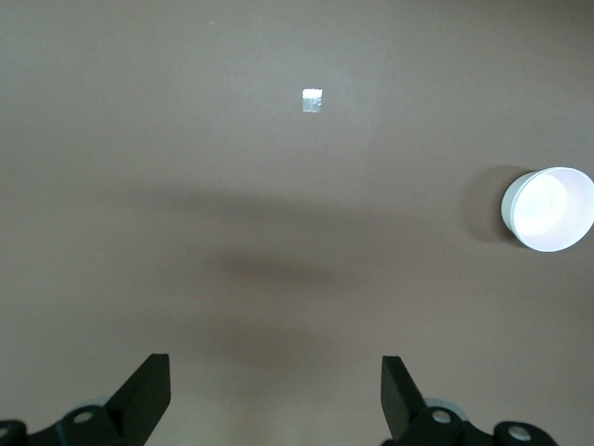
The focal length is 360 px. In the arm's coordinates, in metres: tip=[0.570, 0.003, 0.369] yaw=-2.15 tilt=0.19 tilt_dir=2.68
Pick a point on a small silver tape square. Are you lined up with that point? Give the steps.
Small silver tape square: at (311, 100)
Going straight down, the gripper lands at: (286, 199)
Error right in the image ≈ 0.038 m
Error up in the image ≈ 0.136 m
Image right, in the arm's axes = (cos(yaw), sin(yaw)) = (cos(-2.15), sin(-2.15)) = (-0.547, -0.837)
Image up, in the arm's axes = (-sin(yaw), cos(yaw)) = (0.837, -0.547)
Move = error right × image right + error up × image up = 0.038 × (-0.547, -0.837) + 0.136 × (0.837, -0.547) = (0.093, -0.106) m
New position = tip + move = (0.570, 0.003) + (0.093, -0.106) = (0.663, -0.103) m
Length of the move = √(0.093² + (-0.106)²) = 0.141 m
Lined up (within 0.02 m)? 0.141 ≥ 0.02, so no
